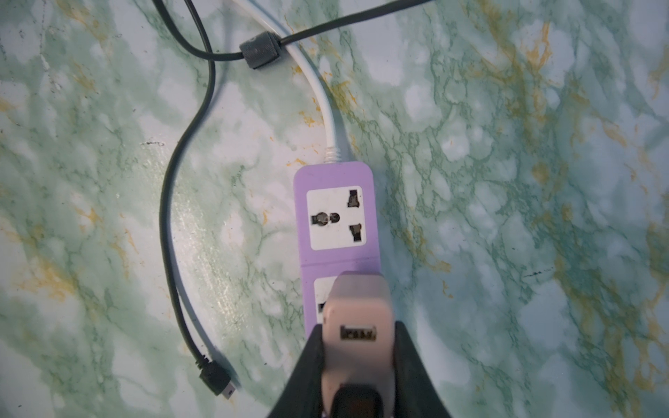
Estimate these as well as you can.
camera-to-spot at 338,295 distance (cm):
7.9
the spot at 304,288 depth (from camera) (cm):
13.4
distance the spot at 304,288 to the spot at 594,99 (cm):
24.7
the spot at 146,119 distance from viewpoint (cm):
16.0
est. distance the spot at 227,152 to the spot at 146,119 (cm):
5.8
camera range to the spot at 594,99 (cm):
17.7
